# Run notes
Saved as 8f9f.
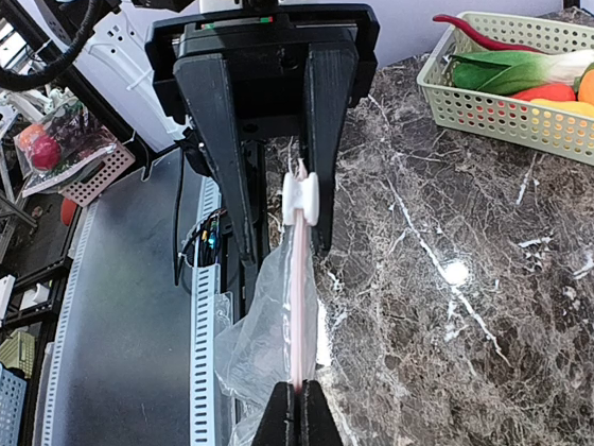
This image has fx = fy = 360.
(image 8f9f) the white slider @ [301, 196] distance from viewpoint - 111mm
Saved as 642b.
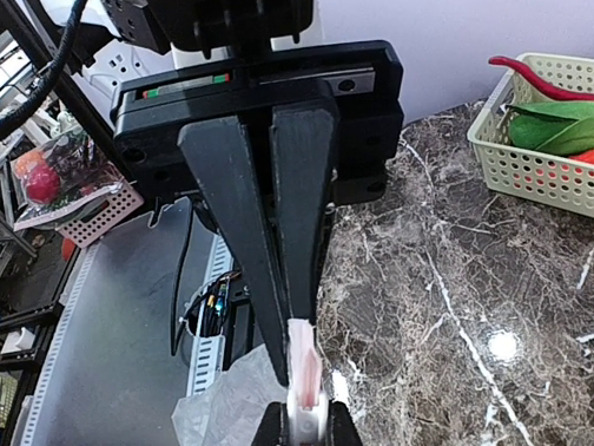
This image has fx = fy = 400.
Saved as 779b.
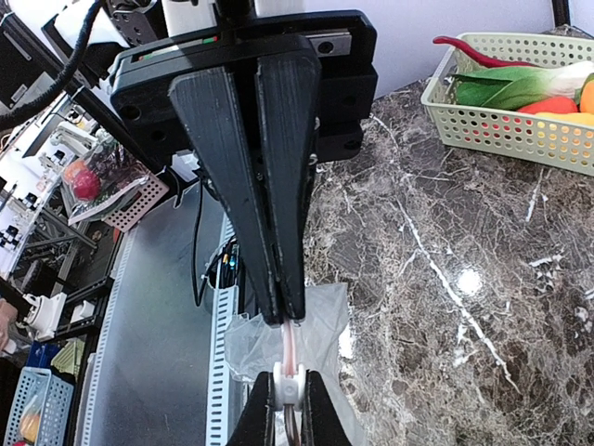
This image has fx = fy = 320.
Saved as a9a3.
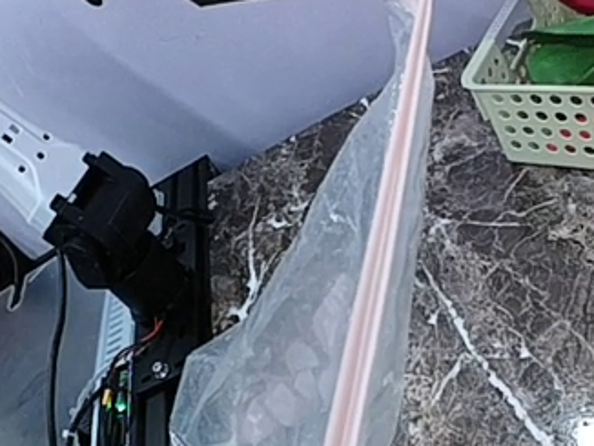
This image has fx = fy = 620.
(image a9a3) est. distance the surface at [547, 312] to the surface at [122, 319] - 391mm
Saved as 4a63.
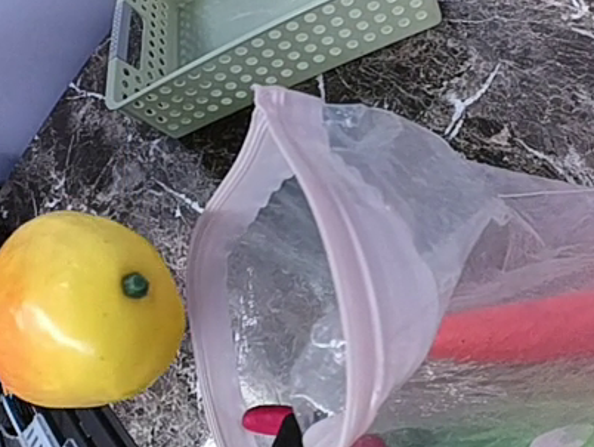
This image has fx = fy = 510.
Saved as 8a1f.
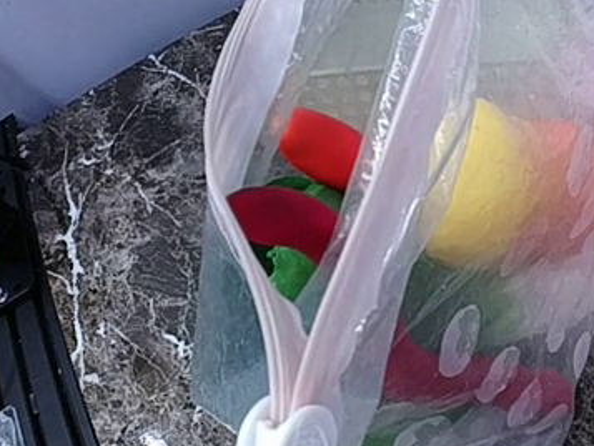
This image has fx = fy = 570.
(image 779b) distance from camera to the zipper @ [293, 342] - 96mm
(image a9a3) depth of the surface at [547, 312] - 365mm
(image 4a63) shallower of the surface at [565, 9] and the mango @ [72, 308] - the mango @ [72, 308]
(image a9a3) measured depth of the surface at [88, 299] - 638mm
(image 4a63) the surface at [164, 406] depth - 382mm
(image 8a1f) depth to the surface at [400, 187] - 96mm
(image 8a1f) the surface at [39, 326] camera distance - 434mm
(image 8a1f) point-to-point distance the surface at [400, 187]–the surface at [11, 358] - 427mm
